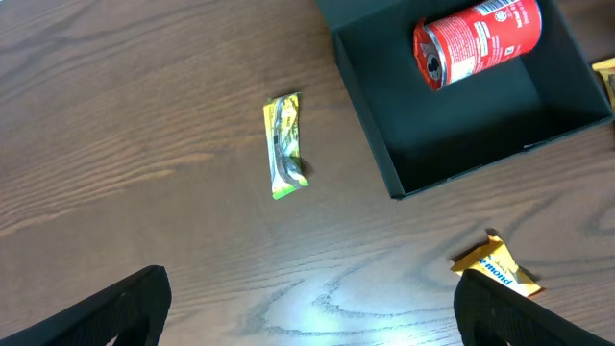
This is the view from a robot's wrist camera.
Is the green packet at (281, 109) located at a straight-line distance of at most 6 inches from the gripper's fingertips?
no

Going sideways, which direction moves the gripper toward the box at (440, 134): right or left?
right

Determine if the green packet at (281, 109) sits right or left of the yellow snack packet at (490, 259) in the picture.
left

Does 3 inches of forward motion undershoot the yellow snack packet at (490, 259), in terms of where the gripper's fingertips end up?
yes

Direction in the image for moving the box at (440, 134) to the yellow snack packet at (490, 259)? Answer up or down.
down

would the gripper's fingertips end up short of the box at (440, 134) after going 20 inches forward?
no

